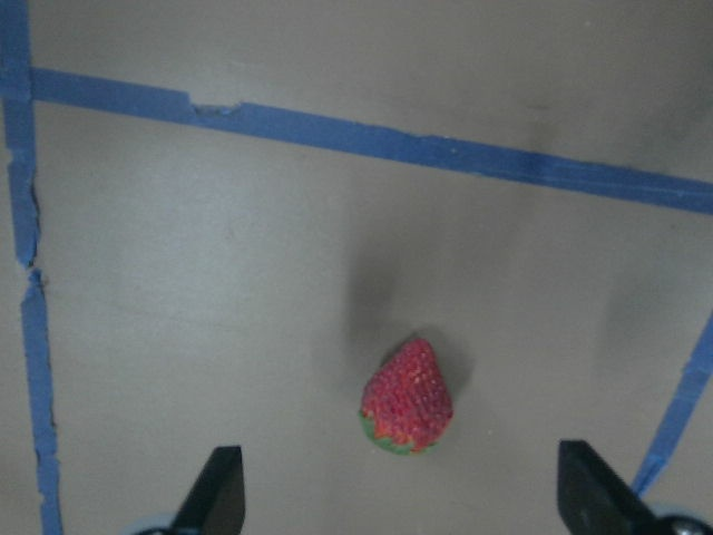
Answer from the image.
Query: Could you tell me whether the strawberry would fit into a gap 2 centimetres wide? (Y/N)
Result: N
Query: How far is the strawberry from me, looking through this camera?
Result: approximately 17.0 centimetres
